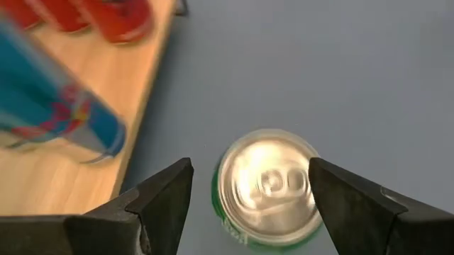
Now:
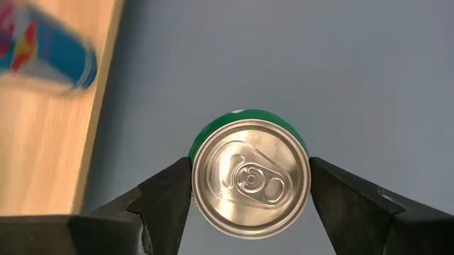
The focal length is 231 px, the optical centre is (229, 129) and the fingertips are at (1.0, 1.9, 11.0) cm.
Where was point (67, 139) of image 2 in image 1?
[90, 206]
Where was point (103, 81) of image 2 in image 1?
[128, 154]
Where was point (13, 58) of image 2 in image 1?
[69, 124]
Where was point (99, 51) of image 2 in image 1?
[129, 123]
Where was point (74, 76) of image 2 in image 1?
[107, 144]
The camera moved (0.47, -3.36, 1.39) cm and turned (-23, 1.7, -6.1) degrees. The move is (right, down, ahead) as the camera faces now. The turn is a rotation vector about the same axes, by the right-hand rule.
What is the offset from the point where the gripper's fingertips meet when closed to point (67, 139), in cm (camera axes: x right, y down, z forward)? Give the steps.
In image 1: (90, 206)
Lens distortion: small
Without the rotation = (90, 206) rotated by (23, -1.7, 6.1) degrees = (83, 96)
Shift in y = 96 - 139 = -43 px
Pixels from centre = 96 - 129 = -33 px
Depth = (focal length * move down - pixels from centre * move ahead) / shift = (231 * (-3.36) - (-33) * 1.39) / (-43) = (-776.16 - (-45.87)) / (-43) = -730.29 / (-43) = 17.0 cm
Right of the camera: about -12.1 cm
Down from the camera: about 0.7 cm
From the fingertips = (right, down, depth) - fingertips = (-12.1, 0.7, 17.0) - (1.0, 1.9, 11.0) = (-13.1, -1.2, 6.0) cm
If I closed now, would that point be between the fingertips? no
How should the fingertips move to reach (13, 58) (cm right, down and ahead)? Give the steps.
In image 1: (69, 124)
Lens distortion: small
Without the rotation = (69, 124) rotated by (23, -1.7, 6.1) degrees = (46, 3)
Shift in y = 3 - 58 = -55 px
Pixels from centre = 3 - 129 = -126 px
Depth = (focal length * move down - pixels from centre * move ahead) / shift = (231 * (-3.36) - (-126) * 1.39) / (-55) = (-776.16 - (-175.14)) / (-55) = -601.02 / (-55) = 10.9 cm
Right of the camera = (x - centre x) * depth / focal length = (13 - 229) * 10.9 / 231 = -10.2 cm
Down from the camera = (y - centre y) * depth / focal length = (58 - 129) * 10.9 / 231 = -3.4 cm
From the fingertips = (right, down, depth) - fingertips = (-10.2, -3.4, 10.9) - (1.0, 1.9, 11.0) = (-11.2, -5.3, -0.1) cm
If I closed now, would that point be between the fingertips? no
